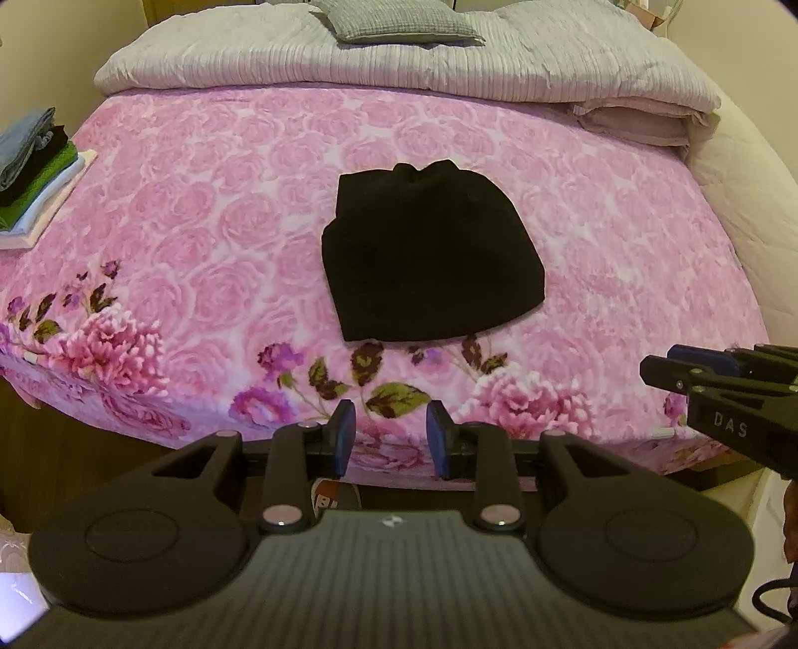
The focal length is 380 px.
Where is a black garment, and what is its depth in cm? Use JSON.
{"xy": [430, 255], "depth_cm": 52.9}
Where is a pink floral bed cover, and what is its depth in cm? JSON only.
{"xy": [200, 210], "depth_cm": 59.2}
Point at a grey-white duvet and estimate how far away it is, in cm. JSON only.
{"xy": [399, 65], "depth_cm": 75.7}
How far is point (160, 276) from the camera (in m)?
0.517
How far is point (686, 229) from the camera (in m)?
0.689
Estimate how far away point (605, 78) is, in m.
0.685
